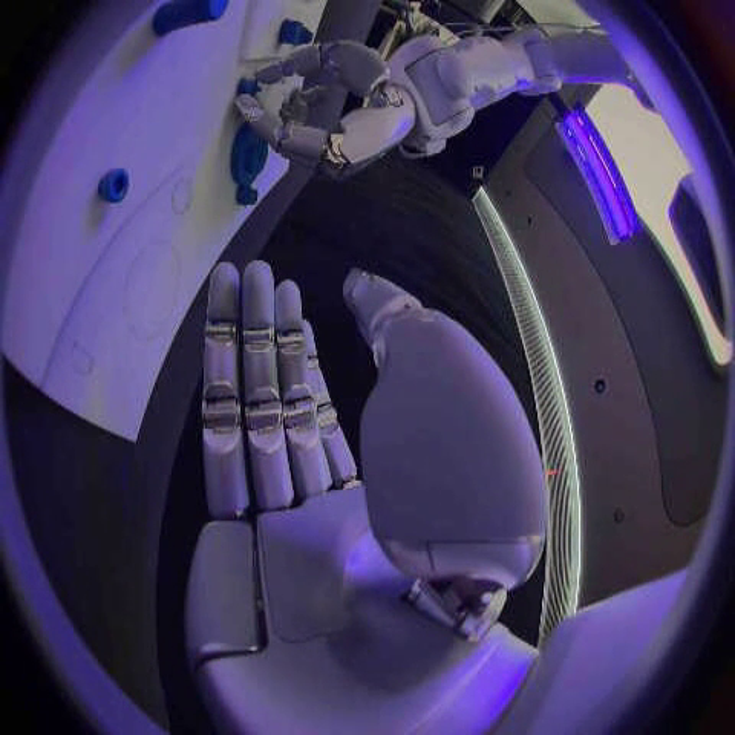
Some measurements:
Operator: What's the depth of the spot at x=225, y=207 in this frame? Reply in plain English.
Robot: Roughly 0.165 meters.
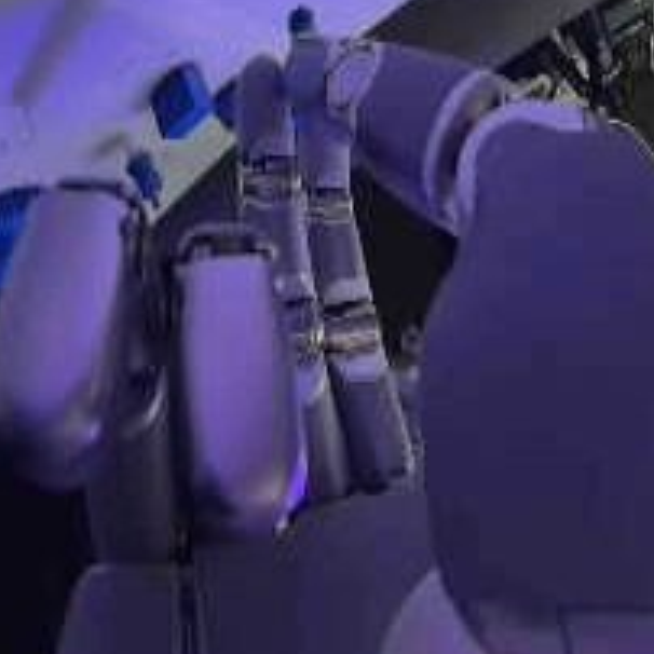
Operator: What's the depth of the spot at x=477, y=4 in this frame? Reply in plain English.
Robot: Roughly 0.271 meters.
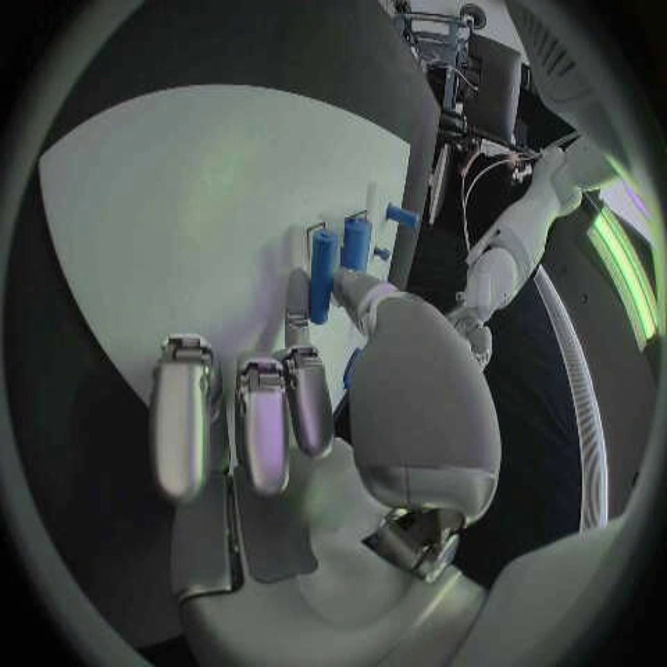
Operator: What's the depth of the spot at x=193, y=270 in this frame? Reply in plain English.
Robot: Roughly 0.068 meters.
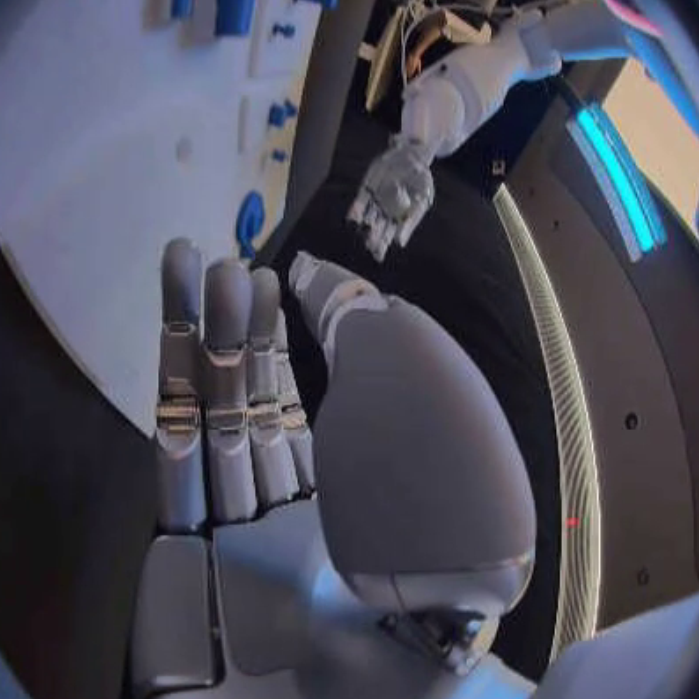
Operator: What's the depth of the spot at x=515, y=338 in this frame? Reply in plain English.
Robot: Roughly 1.264 meters.
